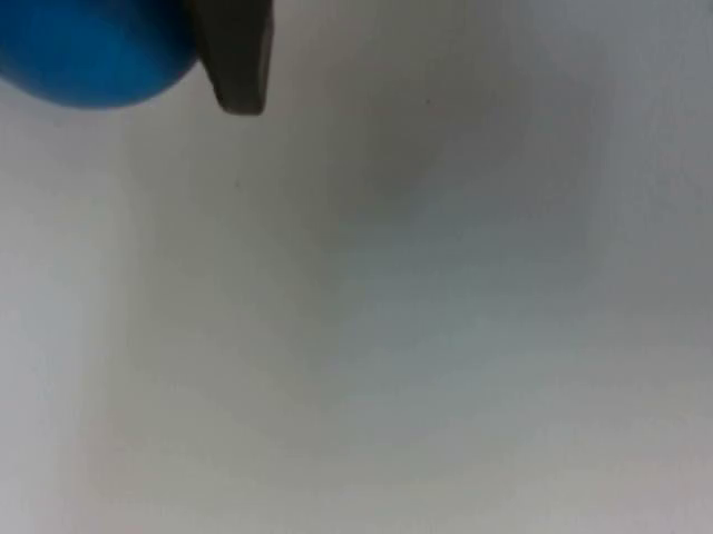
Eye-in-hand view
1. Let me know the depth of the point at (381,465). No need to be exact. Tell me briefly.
I'd estimate 14 centimeters.
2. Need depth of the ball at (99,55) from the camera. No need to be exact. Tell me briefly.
Somewhere near 10 centimeters.
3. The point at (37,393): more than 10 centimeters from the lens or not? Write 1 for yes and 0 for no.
1
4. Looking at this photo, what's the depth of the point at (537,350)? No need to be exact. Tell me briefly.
I'd say 15 centimeters.
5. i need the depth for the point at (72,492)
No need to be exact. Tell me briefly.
The point at (72,492) sits about 14 centimeters away.
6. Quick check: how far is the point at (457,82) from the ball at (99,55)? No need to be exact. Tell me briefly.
My estimate is 8 centimeters.
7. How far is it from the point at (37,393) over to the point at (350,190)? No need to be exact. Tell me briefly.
Straight line: 8 centimeters.
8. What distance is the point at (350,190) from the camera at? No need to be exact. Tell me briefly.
I'd estimate 15 centimeters.
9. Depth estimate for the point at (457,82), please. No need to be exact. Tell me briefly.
Looks like 15 centimeters.
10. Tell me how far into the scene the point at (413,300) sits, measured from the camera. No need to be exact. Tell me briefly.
15 centimeters from the camera.
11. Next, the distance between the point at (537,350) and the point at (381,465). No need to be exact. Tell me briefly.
Best guess: 4 centimeters.
